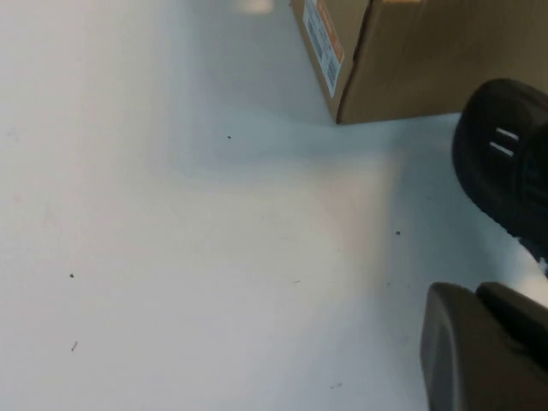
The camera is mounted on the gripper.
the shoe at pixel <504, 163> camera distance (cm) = 35.0
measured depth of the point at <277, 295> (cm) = 36.8
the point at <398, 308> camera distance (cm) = 36.5
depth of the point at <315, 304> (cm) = 36.6
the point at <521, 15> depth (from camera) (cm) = 37.6
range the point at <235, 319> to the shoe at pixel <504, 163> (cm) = 21.0
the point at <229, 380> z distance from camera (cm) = 33.3
